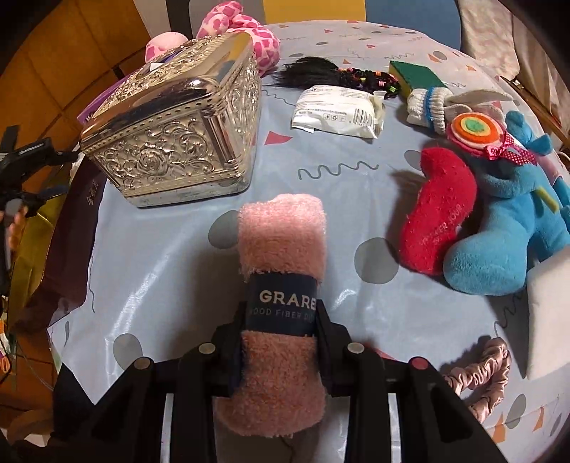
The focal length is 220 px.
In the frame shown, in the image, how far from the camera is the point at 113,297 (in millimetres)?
144

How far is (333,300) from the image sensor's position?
12.3cm

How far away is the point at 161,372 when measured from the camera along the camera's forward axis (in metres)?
0.07

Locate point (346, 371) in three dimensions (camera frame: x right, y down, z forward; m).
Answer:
(0.025, 0.046, 0.070)

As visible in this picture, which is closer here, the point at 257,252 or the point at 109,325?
the point at 257,252

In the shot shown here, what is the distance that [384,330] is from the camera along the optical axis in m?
0.11

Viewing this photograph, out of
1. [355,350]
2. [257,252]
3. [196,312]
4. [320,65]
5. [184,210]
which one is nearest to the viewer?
[355,350]

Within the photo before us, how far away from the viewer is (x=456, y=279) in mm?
100

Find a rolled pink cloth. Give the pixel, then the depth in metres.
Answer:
(281,242), 0.104 metres

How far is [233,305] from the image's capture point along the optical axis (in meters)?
0.13

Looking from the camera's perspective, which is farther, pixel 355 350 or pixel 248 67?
pixel 248 67

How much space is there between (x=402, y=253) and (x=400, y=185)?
0.215 feet

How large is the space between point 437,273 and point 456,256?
20mm

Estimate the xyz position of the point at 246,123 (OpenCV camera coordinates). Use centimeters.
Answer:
(-2.5, -9.4, 14.3)

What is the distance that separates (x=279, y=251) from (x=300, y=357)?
50mm

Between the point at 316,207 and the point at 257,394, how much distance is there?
0.10 m

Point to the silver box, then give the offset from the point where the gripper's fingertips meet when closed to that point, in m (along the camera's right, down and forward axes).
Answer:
(178, 139), offset (-0.062, -0.103, -0.019)

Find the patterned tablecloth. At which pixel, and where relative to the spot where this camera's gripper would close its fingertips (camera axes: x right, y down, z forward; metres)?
[160, 256], offset (-0.095, -0.030, 0.025)

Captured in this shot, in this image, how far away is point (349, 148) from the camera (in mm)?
174

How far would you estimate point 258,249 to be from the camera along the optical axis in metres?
0.10
